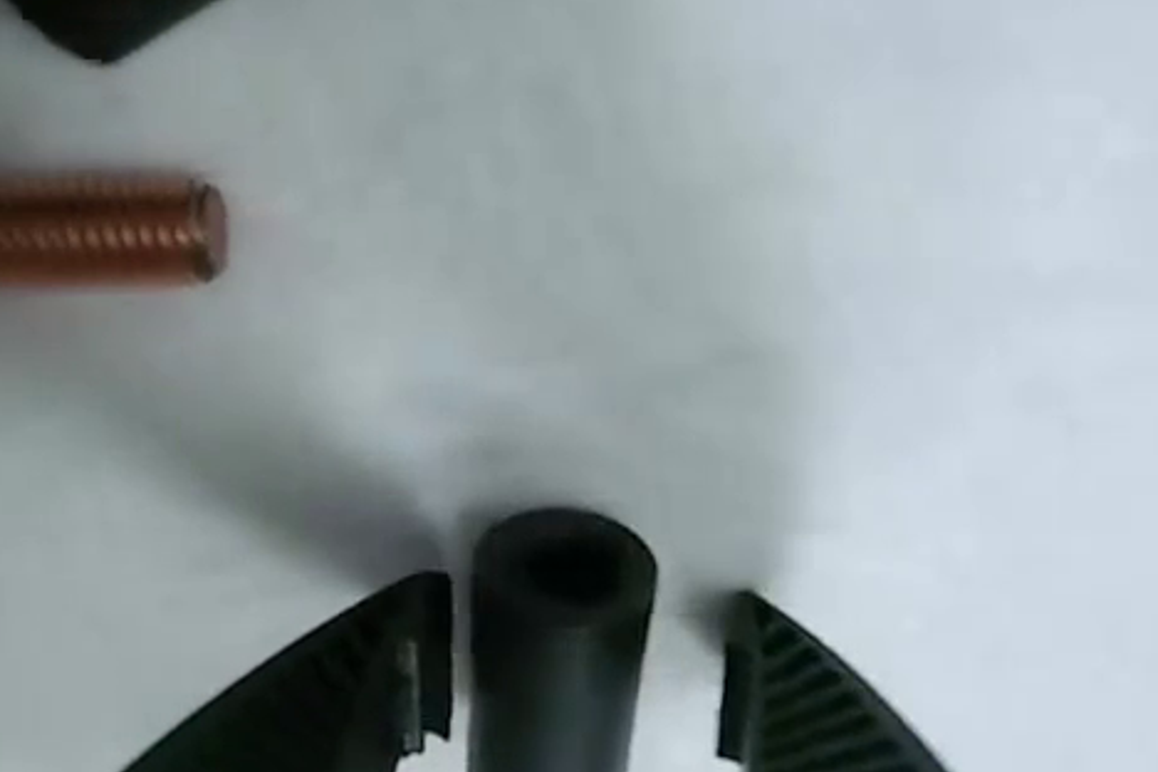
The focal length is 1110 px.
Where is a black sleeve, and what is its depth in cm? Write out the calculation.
Position in the image: (562, 679)
Edges: (471, 675), (639, 687)
Size in pixels = √((639 − 471)² + (687 − 675)²) = 168 px
True size ≈ 1.8 cm
Depth = focal length × true size / size in pixels = 1110 × 1.8 / 168 = 11.9 cm
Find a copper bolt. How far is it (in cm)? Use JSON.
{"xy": [30, 236], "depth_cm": 9.4}
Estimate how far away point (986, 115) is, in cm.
8.6
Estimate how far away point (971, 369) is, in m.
0.100
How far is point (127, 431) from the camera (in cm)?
11.5
